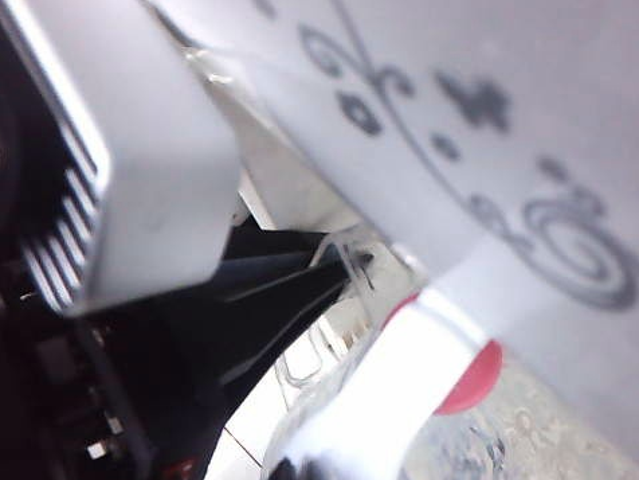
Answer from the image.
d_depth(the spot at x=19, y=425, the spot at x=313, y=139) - 3.6 centimetres
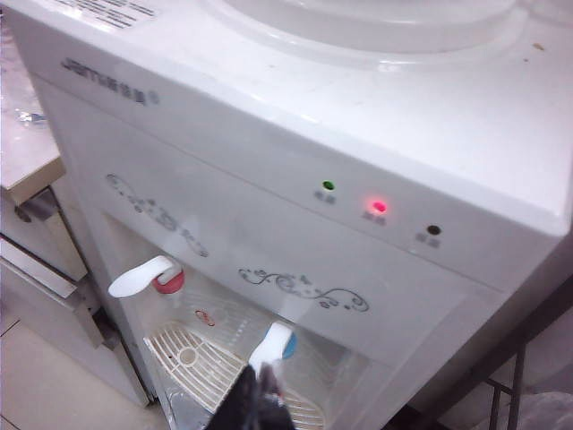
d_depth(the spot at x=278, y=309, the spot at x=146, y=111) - 6.0 centimetres
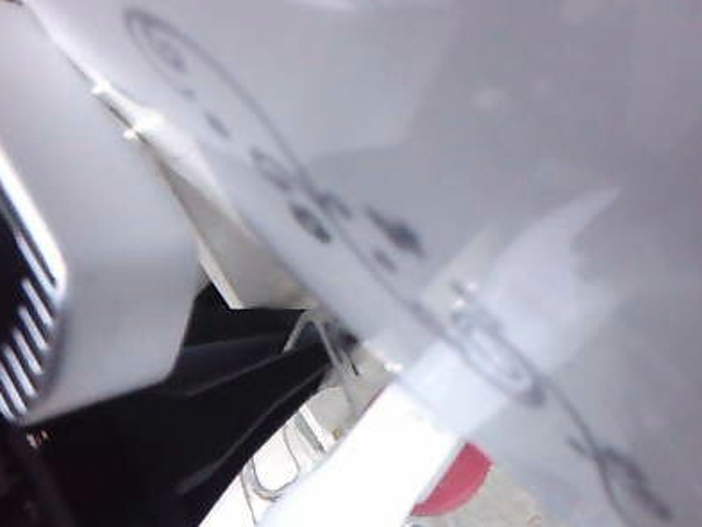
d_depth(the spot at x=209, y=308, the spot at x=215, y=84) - 12.1 centimetres
